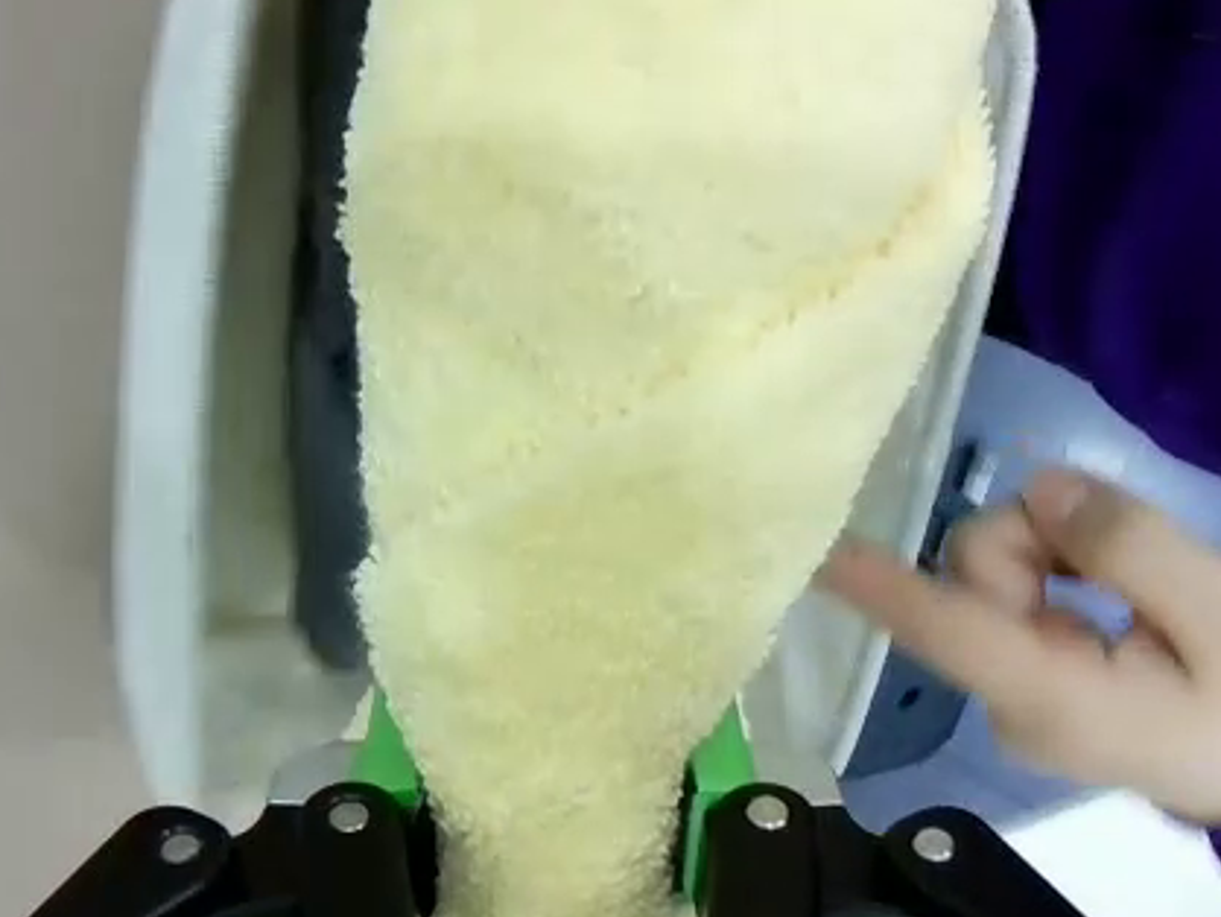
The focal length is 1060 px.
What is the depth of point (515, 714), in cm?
10.9
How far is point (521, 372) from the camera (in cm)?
10.1
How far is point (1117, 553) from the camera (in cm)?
24.1
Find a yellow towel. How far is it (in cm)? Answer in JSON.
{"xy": [667, 147], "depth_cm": 9.1}
